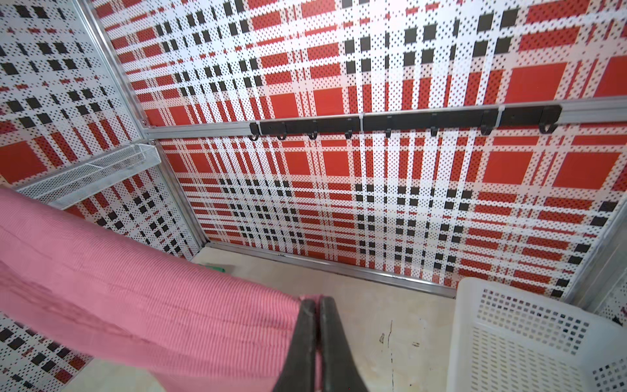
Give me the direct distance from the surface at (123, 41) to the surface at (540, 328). Roughly 1199 mm in a straight line.
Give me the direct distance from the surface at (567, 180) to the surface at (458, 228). Roughly 212 mm in a straight line.
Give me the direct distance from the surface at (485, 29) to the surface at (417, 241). Roughly 469 mm in a straight line.
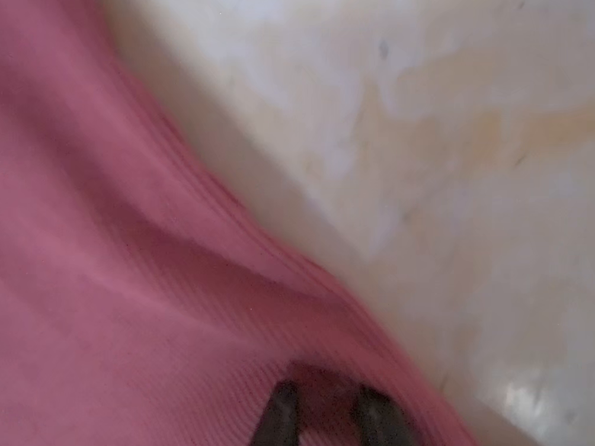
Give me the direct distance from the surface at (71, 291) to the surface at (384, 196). Roughly 79 mm in a straight line.
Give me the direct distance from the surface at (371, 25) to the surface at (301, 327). Roughly 67 mm in a straight line.
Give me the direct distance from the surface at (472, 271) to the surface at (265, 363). Roughly 53 mm in a straight line.
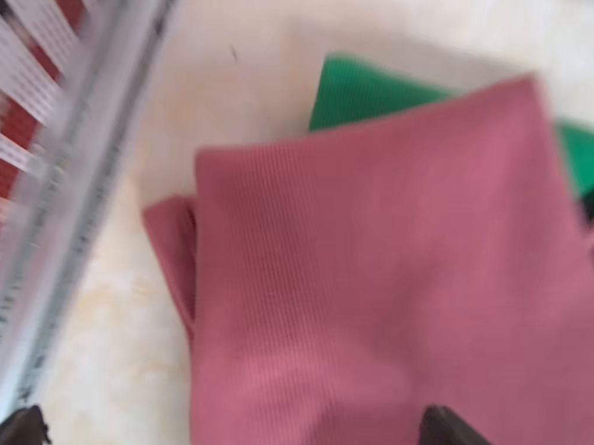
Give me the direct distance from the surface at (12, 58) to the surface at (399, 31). Roughly 213 mm in a straight line.
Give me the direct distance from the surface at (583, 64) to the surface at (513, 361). Roughly 187 mm in a straight line.
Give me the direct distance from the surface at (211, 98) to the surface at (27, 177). Roughly 129 mm in a straight line.
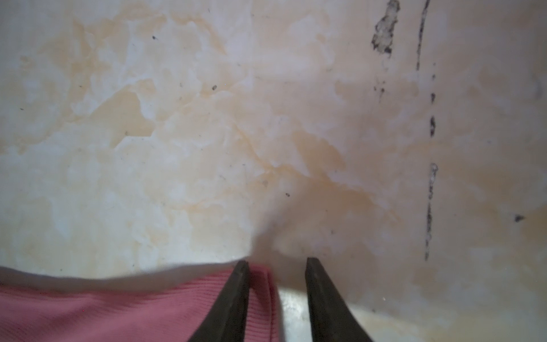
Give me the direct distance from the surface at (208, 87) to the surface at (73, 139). Roughly 94 mm in a straight line.
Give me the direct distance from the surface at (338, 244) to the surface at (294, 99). Roughly 71 mm in a straight line.
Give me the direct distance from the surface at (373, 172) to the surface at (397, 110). Roughly 28 mm in a straight line.
